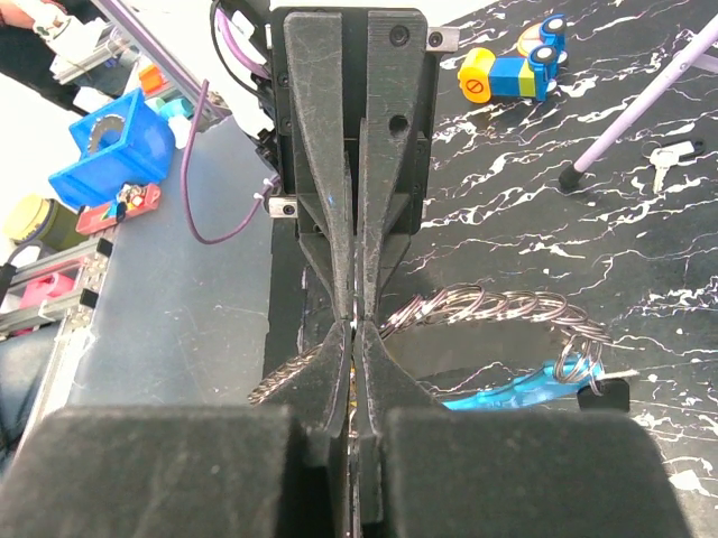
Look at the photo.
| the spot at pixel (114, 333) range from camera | 72.3 centimeters |
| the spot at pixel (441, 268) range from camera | 51.3 centimeters |
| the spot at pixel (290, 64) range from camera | 16.7 centimeters |
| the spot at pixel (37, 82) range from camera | 147.7 centimeters |
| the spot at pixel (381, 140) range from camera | 16.8 centimeters |
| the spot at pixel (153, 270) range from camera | 75.4 centimeters |
